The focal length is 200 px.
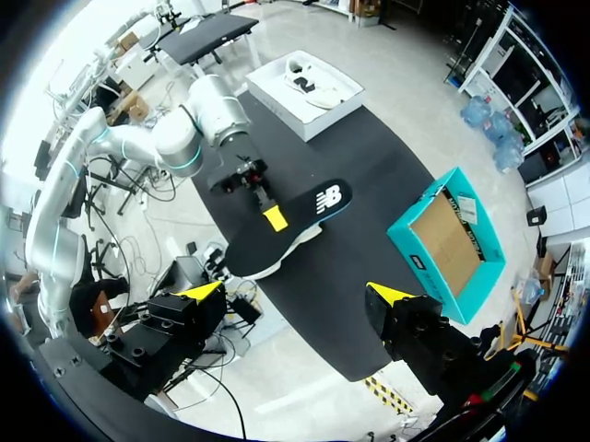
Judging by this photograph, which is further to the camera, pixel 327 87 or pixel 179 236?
pixel 179 236

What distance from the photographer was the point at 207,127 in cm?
31.4

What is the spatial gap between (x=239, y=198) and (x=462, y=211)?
786 millimetres

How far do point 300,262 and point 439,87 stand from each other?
2.616 m

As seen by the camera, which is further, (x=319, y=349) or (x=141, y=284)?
(x=141, y=284)

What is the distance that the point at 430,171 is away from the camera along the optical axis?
1.362 metres

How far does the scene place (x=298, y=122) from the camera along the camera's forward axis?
56.3 cm

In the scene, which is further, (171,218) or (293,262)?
(171,218)

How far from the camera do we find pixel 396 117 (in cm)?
147.1

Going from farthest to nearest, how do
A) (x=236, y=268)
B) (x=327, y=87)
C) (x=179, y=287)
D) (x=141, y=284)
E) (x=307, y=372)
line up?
(x=141, y=284) → (x=307, y=372) → (x=179, y=287) → (x=327, y=87) → (x=236, y=268)

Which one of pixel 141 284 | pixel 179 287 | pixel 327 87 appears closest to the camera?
pixel 327 87

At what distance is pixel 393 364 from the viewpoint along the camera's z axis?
1099 millimetres

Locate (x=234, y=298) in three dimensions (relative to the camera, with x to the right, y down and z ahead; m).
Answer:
(-0.414, 0.546, 1.180)

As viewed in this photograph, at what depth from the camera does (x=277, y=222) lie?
0.319 metres

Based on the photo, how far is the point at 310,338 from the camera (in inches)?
21.00

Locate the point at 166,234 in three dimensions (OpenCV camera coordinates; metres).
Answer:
(-1.132, 0.149, 1.426)

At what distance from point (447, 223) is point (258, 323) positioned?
1.217 meters

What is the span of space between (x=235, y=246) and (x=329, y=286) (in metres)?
0.348

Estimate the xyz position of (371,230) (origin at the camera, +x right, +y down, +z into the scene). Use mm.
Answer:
(234, 42, 574)

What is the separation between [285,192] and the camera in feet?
2.022

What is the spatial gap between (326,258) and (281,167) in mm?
327

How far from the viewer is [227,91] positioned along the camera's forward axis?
0.332m

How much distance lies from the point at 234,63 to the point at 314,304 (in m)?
2.666
